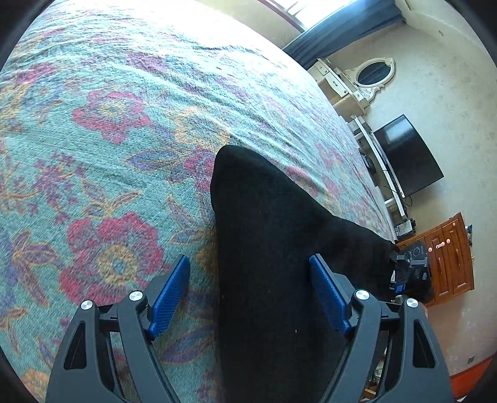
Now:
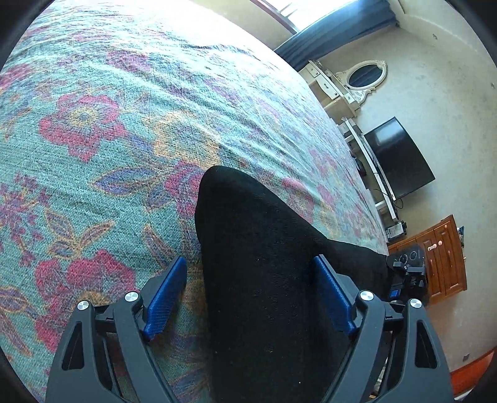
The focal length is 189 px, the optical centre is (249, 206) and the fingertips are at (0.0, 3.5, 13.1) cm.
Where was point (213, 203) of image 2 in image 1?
[227, 179]
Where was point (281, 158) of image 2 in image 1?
[286, 149]
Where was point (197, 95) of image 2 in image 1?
[209, 93]
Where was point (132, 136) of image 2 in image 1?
[156, 125]
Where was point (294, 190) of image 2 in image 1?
[298, 177]
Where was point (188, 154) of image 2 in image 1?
[203, 141]
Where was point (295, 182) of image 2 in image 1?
[299, 171]
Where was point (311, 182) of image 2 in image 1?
[315, 172]
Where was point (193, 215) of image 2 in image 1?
[208, 190]
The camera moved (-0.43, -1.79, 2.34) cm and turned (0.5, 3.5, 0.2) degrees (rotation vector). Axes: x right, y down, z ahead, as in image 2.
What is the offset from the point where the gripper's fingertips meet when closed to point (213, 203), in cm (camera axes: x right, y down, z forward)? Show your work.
Same point in image 1: (227, 179)
Lens distortion: too large to triangulate
Depth ≈ 11.1 cm
Right of the camera = (x - centre x) × depth / focal length = (213 - 249) × 11.1 / 189 = -2.1 cm
Down from the camera = (y - centre y) × depth / focal length = (203 - 206) × 11.1 / 189 = -0.2 cm
From the fingertips = (right, down, depth) - fingertips = (-2.1, -0.2, 11.1) - (0.0, 3.5, 13.1) = (-2.1, -3.7, -2.0) cm
Between the fingers? no
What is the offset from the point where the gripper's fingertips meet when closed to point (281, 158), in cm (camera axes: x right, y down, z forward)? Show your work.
Same point in image 1: (286, 149)
Lens distortion: small
Corrected for the turn = (286, 149) rotated by (-0.5, -3.5, -0.2) degrees = (274, 151)
Parallax in x = 274 - 281 = -7 px, too small to triangulate
Depth ≈ 25.3 cm
Right of the camera ≈ 4.4 cm
Down from the camera ≈ -6.6 cm
From the fingertips = (right, down, depth) - fingertips = (4.4, -6.6, 25.3) - (0.0, 3.5, 13.1) = (4.4, -10.1, 12.2) cm
Between the fingers? no
